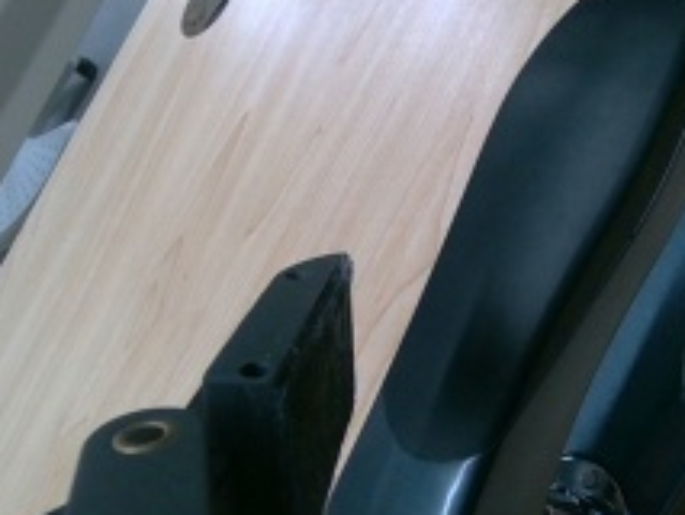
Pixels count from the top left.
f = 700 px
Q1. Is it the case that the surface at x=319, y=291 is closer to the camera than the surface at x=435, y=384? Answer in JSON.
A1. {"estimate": true}

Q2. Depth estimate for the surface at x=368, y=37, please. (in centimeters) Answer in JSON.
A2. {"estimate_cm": 32.6}

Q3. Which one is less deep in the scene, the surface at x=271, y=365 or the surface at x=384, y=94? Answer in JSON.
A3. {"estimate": "surface at x=271, y=365"}

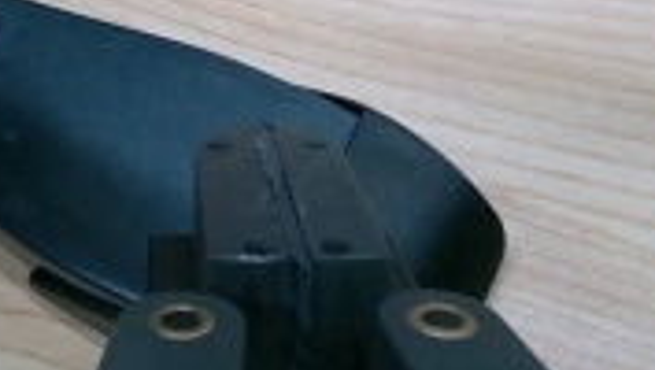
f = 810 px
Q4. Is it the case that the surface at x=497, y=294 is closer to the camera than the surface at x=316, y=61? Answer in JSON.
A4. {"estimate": true}

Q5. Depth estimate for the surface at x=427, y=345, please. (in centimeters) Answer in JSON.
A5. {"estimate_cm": 6.6}

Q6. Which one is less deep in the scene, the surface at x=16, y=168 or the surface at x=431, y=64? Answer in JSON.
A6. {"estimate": "surface at x=16, y=168"}

